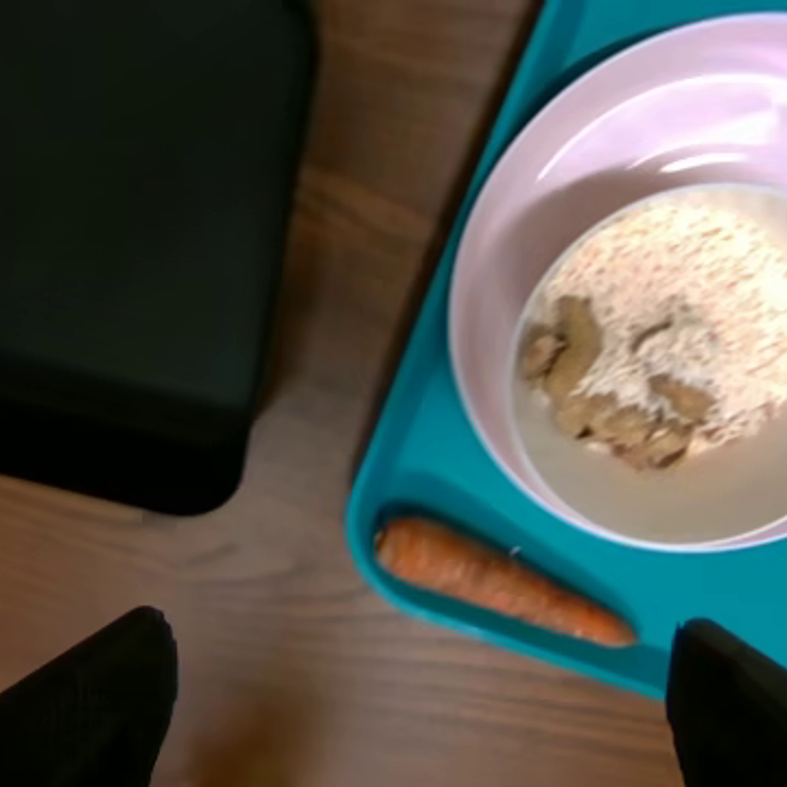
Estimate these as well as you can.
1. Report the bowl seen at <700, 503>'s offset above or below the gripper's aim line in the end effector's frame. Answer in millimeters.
It's 75 millimeters down in the gripper's frame.
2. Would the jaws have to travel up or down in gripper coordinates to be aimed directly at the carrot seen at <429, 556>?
Shift down.
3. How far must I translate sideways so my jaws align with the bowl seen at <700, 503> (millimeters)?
Looks like 100 millimeters right.
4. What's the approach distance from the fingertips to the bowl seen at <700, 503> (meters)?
It's 0.141 meters.
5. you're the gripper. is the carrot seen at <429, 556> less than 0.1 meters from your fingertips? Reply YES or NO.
NO
